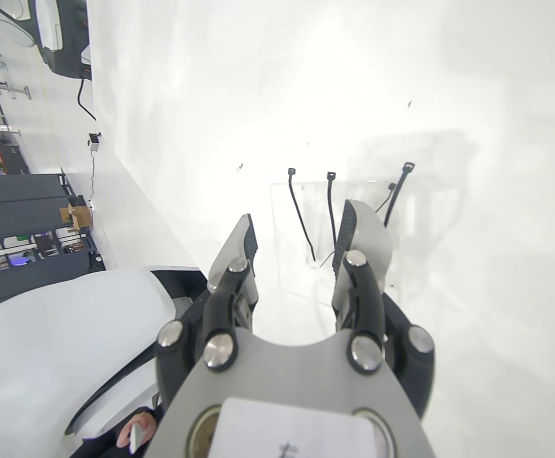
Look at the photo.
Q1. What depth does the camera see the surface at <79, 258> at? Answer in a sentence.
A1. Looking through the camera, the surface at <79, 258> is about 3.50 m away.

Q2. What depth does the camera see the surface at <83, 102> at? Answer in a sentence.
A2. Looking through the camera, the surface at <83, 102> is about 2.36 m away.

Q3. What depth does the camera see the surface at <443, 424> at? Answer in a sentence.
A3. Looking through the camera, the surface at <443, 424> is about 0.15 m away.

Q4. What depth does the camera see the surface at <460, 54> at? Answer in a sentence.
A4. Looking through the camera, the surface at <460, 54> is about 0.11 m away.

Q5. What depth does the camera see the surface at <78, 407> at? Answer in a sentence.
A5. Looking through the camera, the surface at <78, 407> is about 0.24 m away.

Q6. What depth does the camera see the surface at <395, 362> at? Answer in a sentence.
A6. Looking through the camera, the surface at <395, 362> is about 0.06 m away.

